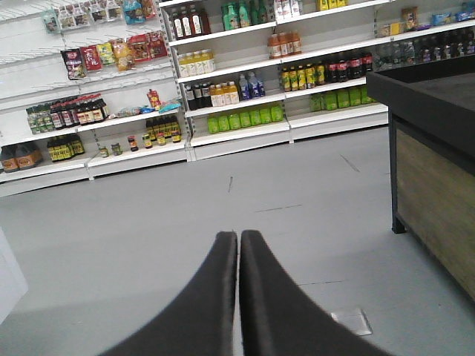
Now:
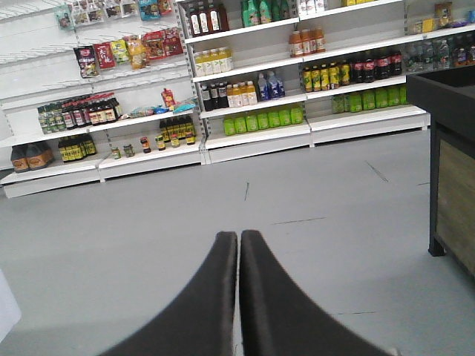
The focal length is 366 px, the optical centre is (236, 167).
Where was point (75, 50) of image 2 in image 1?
[62, 52]
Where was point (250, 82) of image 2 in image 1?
[232, 83]
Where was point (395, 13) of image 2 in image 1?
[365, 17]
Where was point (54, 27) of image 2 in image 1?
[41, 30]
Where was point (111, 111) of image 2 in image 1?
[99, 111]
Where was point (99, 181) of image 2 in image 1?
[87, 179]
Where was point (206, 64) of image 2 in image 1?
[190, 65]
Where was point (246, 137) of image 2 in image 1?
[229, 135]
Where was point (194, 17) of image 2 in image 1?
[177, 21]
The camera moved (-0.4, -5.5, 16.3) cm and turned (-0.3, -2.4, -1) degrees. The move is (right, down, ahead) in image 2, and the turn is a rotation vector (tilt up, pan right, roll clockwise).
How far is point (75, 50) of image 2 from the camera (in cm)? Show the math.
Same point in image 1: (62, 52)
Lens distortion: small
With the camera's turn undone = (62, 52) rotated by (0.3, 2.4, 1) degrees = (82, 49)
Disparity in x = 82 - 75 = 7 px, too small to triangulate
Depth ≈ 310.5 cm
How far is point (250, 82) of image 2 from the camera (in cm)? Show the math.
Same point in image 1: (232, 83)
Lens distortion: small
With the camera's turn undone = (232, 83) rotated by (0.3, 2.4, 1) degrees = (249, 81)
Disparity in x = 249 - 250 = -1 px, too small to triangulate
Depth ≈ 295.9 cm
